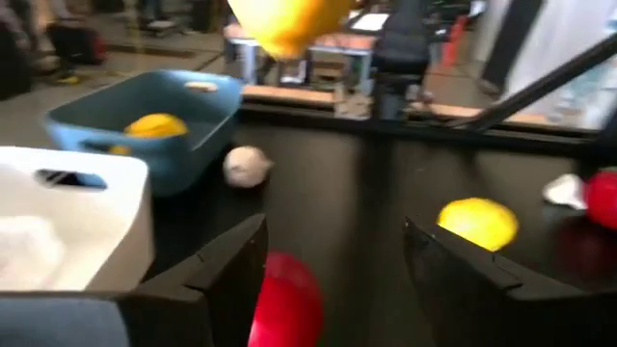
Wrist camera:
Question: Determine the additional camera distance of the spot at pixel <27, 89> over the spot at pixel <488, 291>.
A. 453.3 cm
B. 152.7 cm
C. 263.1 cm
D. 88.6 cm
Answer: C.

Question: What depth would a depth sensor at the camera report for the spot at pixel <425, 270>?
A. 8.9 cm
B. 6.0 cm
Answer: A.

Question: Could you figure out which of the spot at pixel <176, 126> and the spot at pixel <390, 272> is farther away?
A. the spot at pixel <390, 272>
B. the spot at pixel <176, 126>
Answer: B.

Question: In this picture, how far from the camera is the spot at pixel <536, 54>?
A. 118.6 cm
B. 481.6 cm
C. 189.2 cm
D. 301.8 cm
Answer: D.

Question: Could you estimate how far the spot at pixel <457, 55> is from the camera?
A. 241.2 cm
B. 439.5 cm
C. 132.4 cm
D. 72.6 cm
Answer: B.

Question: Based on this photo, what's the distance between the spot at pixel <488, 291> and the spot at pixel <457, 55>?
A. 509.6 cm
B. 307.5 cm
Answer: A.

